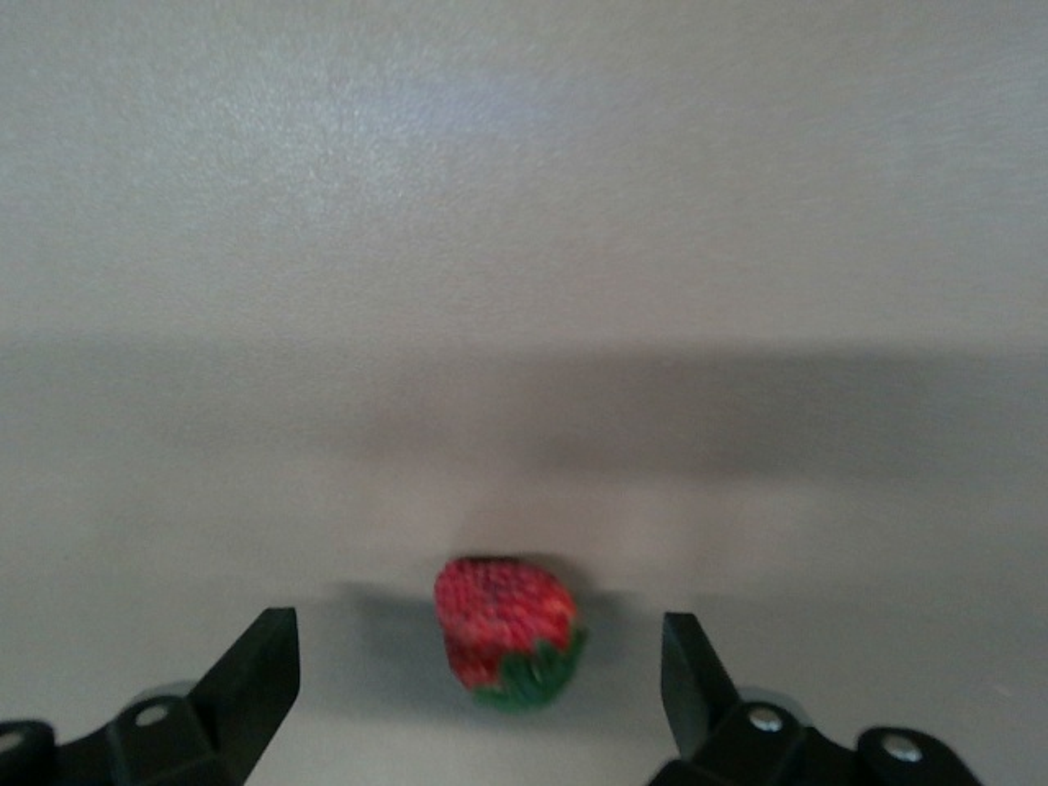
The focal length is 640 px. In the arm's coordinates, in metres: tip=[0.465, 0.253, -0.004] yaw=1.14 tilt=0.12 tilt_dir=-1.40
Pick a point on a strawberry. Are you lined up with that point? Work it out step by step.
Strawberry: pixel (514, 639)
Where the gripper would land: (486, 626)
Error right in the image ≈ 0.010 m
Error up in the image ≈ 0.008 m (as if seen from straight overhead; perspective puts the point's pixel below the landing spot)
Image right, in the arm's axes = (cos(yaw), sin(yaw)) = (cos(1.14), sin(1.14)) = (0.418, 0.909)
Image up, in the arm's axes = (-sin(yaw), cos(yaw)) = (-0.909, 0.418)
Move = error right * image right + error up * image up = 0.010 * (0.418, 0.909) + 0.008 * (-0.909, 0.418) = (-0.003, 0.012) m
Goal = tip + move = (0.465, 0.253) + (-0.003, 0.012) = (0.462, 0.265) m
Length of the move = sqrt((-0.003)^2 + 0.012^2) = 0.012 m
Lined up (within 0.02 m)? 0.012 < 0.02, so yes
